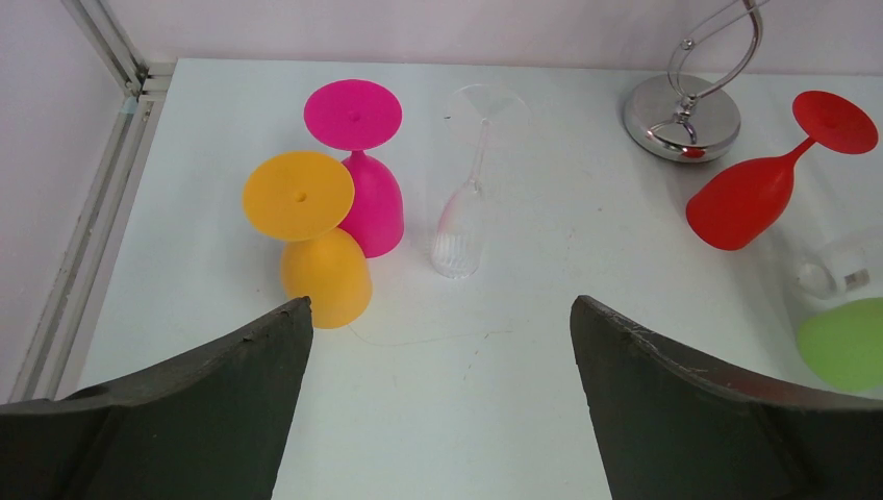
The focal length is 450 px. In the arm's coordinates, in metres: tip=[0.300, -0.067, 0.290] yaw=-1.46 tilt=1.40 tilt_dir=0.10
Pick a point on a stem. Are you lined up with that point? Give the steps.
Stem: pixel (485, 122)
Where the gripper would land if it went straight down: (417, 434)
Offset right in the picture ≈ 0.037 m
Offset up in the picture ≈ 0.173 m
Picture right, in the arm's axes = (cos(yaw), sin(yaw)) = (cos(-1.46), sin(-1.46)) = (0.111, -0.994)
Picture up, in the arm's axes = (-sin(yaw), cos(yaw)) = (0.994, 0.111)
Move = offset right * picture right + offset up * picture up = 0.037 * (0.111, -0.994) + 0.173 * (0.994, 0.111) = (0.176, -0.018) m
Target = tip + move = (0.300, -0.067) + (0.176, -0.018) = (0.476, -0.085) m
Length of the move = sqrt(0.176^2 + (-0.018)^2) = 0.177 m
Lined up (within 0.02 m)? 0.177 >= 0.02, so no
